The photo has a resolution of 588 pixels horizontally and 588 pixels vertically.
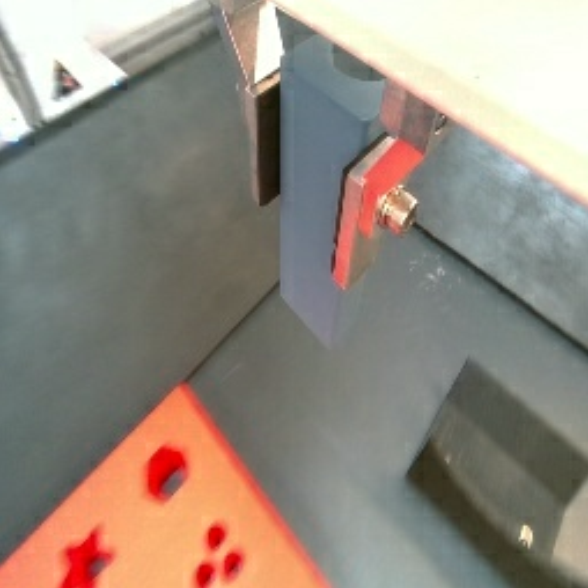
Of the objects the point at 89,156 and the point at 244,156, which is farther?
the point at 244,156

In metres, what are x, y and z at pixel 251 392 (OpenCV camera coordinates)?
(-0.045, 0.077, 0.377)

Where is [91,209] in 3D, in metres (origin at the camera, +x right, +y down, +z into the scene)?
(-0.183, -0.057, 0.322)

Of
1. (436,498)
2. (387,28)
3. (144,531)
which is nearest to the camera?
(387,28)

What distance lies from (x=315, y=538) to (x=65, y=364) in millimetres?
248

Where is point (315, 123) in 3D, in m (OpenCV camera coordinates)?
(0.008, -0.045, 0.129)

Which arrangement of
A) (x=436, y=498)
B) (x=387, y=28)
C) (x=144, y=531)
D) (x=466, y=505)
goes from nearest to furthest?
(x=387, y=28)
(x=144, y=531)
(x=466, y=505)
(x=436, y=498)

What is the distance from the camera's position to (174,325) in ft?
1.201

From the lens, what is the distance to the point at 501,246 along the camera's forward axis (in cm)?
44.1

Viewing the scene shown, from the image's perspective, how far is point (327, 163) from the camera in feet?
0.440

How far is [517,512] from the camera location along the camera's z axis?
0.323m

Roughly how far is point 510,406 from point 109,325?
14.99 inches

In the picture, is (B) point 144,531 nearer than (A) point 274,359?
Yes

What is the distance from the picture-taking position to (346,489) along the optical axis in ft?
1.099

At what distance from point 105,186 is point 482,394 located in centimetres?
38.8

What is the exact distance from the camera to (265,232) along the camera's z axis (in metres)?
0.424

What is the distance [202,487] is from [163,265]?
0.545 ft

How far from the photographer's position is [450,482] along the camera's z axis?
292mm

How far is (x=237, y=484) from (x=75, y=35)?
432 millimetres

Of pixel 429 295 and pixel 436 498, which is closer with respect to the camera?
pixel 436 498

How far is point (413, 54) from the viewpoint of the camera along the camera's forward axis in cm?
7.4

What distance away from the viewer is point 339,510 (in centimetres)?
32.6

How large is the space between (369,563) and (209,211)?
294mm
